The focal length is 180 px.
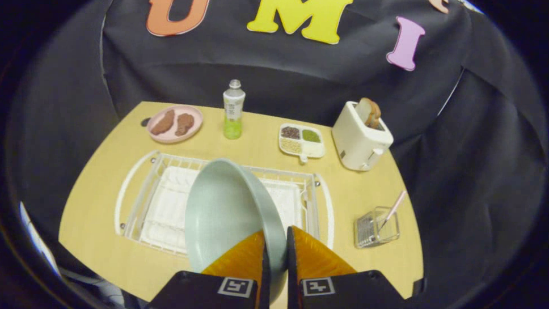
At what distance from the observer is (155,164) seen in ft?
1.296

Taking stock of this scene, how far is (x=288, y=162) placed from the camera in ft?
1.818

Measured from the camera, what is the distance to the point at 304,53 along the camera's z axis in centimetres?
59.5

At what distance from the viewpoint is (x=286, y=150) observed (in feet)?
1.898

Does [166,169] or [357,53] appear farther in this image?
[357,53]

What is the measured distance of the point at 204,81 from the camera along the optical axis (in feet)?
2.212

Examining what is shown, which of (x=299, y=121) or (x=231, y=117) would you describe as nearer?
(x=231, y=117)

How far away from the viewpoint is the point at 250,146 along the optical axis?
0.580 metres

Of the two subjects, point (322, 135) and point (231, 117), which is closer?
point (231, 117)

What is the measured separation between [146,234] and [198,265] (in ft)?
0.693

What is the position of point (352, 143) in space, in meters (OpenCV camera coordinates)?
(0.243, -0.042, 0.534)

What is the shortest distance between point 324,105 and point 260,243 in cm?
75.8

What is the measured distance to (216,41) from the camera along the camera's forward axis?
53.9cm

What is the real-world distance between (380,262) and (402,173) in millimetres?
829

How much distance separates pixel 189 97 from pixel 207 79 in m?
0.140

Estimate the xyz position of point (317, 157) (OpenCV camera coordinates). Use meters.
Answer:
(0.141, 0.010, 0.586)

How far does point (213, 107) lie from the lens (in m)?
0.774
